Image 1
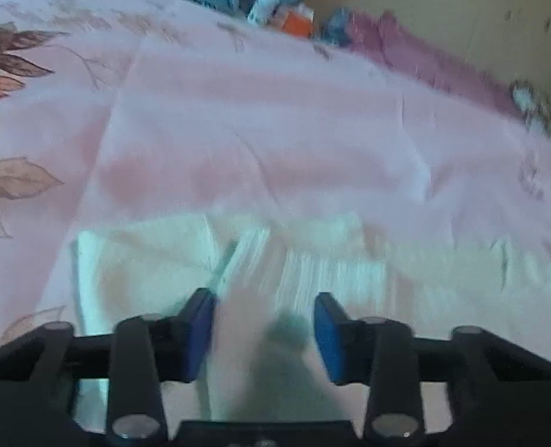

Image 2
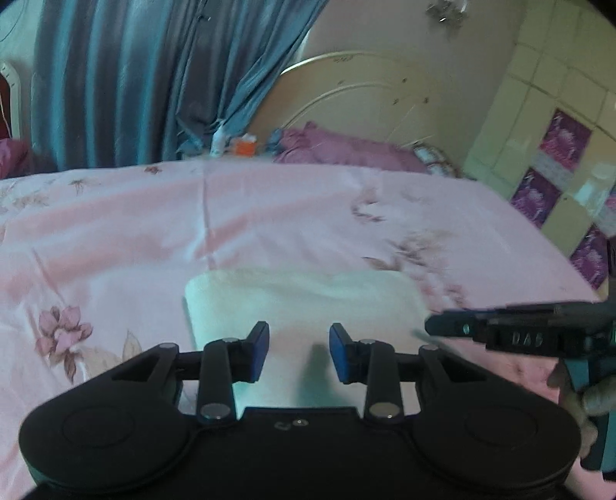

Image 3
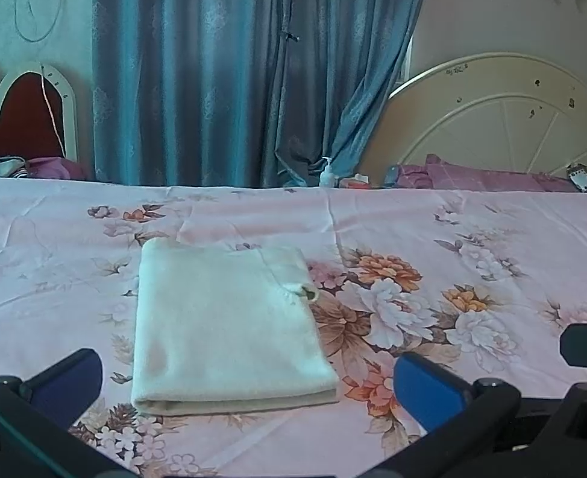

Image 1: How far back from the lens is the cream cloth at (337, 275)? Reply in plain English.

7.8 inches or so.

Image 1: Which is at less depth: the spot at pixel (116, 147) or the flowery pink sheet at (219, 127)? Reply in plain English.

The spot at pixel (116, 147) is closer.

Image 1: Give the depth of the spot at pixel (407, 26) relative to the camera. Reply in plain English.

Roughly 62.1 inches from the viewpoint.

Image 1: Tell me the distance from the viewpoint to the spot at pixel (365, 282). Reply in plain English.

8.1 inches from the camera.

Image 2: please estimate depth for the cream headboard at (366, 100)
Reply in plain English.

59.7 inches, roughly.

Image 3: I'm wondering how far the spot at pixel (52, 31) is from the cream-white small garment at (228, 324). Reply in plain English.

About 70.7 inches, straight-line.

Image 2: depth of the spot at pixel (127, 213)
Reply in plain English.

Depth: 10.2 inches.

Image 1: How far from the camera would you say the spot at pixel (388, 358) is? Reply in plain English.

Roughly 3.5 inches from the viewpoint.

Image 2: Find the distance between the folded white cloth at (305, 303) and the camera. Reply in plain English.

Approximately 8.1 inches.

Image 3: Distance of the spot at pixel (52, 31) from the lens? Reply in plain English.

That's 62.5 inches.

